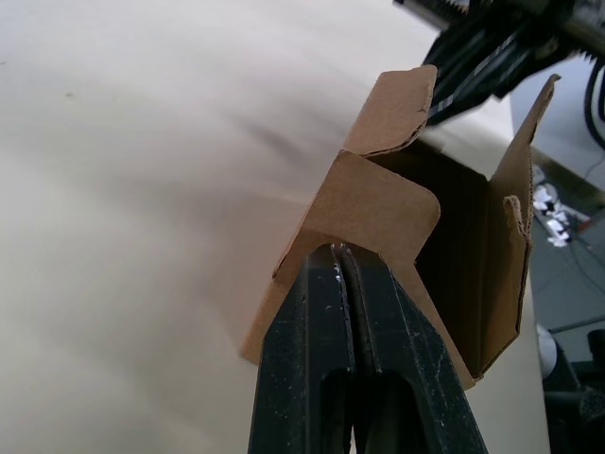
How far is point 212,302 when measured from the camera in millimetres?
143

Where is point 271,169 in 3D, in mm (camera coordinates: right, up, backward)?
(-16, 32, -206)

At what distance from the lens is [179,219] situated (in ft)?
0.546

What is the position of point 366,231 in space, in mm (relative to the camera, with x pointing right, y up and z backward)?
(18, -1, -102)

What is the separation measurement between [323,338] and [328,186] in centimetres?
5.1

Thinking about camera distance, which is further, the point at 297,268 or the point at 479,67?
the point at 479,67

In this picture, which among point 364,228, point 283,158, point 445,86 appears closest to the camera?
point 364,228

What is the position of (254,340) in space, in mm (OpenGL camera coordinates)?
(-16, -39, -127)

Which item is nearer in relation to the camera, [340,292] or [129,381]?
[340,292]

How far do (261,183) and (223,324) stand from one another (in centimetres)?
8.4

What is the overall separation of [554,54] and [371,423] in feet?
0.550

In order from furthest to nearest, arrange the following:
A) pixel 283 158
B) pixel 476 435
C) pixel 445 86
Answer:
pixel 283 158, pixel 445 86, pixel 476 435

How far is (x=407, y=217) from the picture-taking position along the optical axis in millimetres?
103

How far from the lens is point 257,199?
189 mm

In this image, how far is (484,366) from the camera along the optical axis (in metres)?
0.101

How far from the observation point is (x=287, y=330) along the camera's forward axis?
65 mm

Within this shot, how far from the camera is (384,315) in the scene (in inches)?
2.56

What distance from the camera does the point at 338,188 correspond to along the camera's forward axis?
10.2 centimetres

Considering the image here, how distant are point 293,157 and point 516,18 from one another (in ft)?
0.405

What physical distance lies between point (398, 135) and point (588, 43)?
10.4cm

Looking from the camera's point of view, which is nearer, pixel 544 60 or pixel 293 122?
pixel 544 60

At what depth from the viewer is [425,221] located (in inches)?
4.06

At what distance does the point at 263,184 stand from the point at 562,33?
0.146 meters
